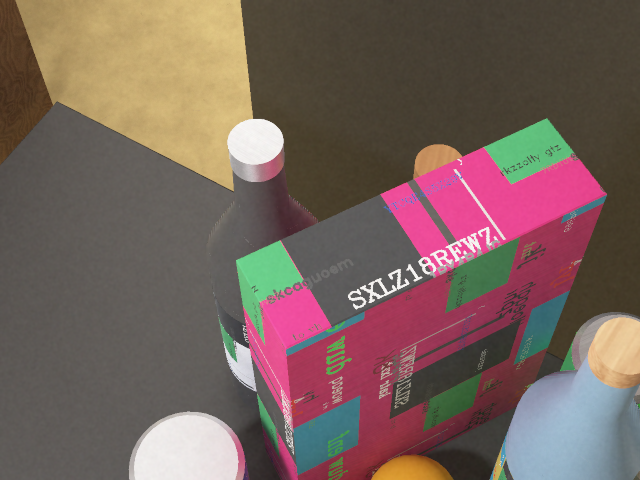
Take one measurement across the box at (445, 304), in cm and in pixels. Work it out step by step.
Actual size ≈ 22.3 cm
Endpoints: (257, 390), (589, 239)
Size in pixels = √((589 - 257)² + (390 - 239)²) = 365 px
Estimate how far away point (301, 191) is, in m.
1.527
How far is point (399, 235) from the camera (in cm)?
57.9
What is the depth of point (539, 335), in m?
0.727
